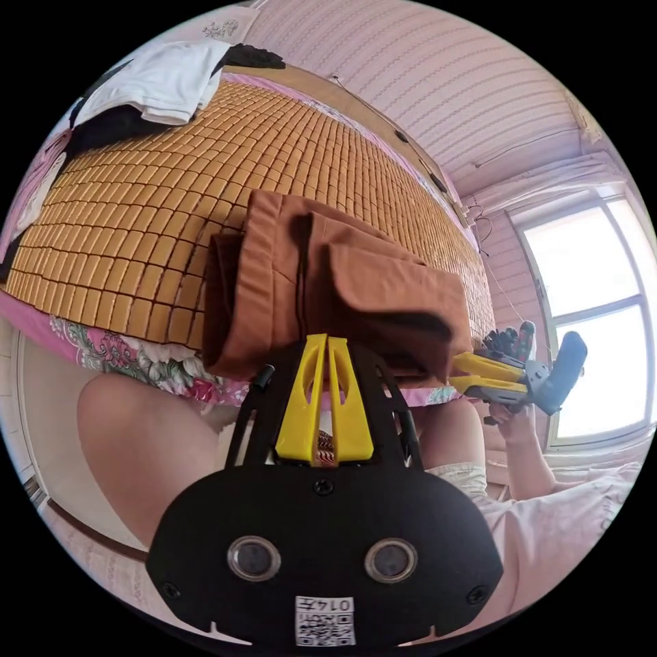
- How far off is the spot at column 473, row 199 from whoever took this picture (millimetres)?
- 1276mm or so.
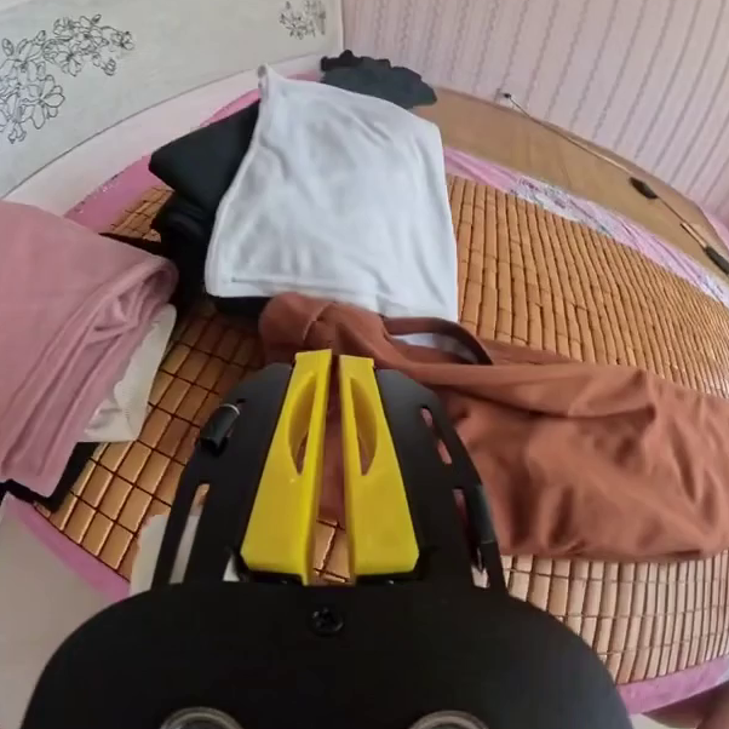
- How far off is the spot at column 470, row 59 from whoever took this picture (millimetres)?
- 1086mm or so.
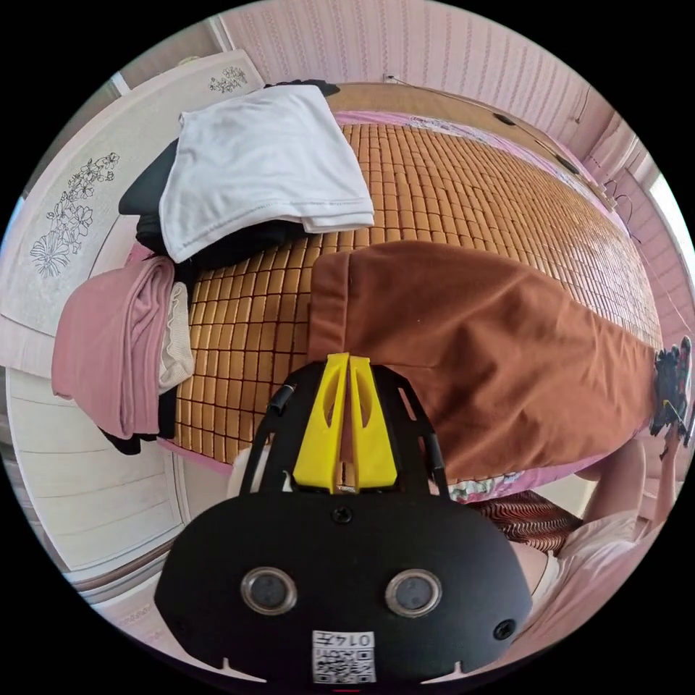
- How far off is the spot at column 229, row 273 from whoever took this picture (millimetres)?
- 277mm or so.
